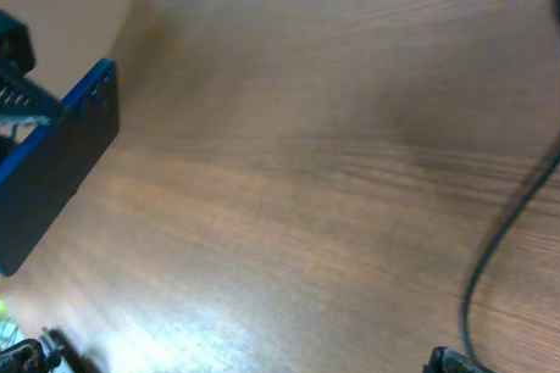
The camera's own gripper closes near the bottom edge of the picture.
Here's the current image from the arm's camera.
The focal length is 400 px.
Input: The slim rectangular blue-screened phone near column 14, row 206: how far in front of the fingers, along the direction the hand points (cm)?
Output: 14.2
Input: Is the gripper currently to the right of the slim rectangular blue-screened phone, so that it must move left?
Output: Yes
